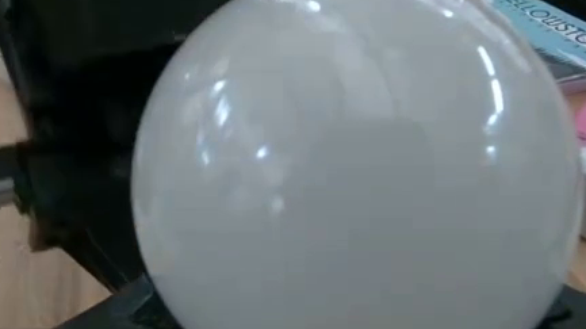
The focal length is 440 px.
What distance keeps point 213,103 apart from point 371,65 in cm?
2.3

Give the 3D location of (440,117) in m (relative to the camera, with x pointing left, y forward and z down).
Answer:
(-0.020, 0.060, -0.006)

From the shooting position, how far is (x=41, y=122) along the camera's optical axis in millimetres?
127

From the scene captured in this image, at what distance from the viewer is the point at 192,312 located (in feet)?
0.209

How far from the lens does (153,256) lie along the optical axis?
6.7 cm

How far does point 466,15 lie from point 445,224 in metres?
0.032

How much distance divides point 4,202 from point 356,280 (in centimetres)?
11.8

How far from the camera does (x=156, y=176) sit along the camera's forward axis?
0.215 ft

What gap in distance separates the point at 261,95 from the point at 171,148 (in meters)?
0.016

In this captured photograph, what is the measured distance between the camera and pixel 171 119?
6.5cm

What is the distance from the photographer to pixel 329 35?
63 millimetres

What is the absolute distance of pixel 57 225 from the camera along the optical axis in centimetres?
13.0

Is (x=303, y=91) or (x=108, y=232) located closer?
(x=303, y=91)

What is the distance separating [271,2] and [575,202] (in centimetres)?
5.5

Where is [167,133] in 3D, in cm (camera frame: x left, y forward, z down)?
(1.9, 6.5, -0.5)

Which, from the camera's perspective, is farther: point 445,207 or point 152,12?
point 152,12

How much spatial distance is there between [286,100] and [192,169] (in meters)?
0.016

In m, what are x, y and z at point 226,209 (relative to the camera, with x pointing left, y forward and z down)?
(0.009, 0.061, 0.006)

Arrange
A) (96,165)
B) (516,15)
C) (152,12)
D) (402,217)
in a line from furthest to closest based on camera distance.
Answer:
(516,15) → (96,165) → (152,12) → (402,217)

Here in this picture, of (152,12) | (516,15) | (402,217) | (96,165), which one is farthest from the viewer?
(516,15)

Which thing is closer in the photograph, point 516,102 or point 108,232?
point 516,102

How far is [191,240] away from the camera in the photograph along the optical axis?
6.2cm

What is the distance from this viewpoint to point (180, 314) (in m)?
0.063
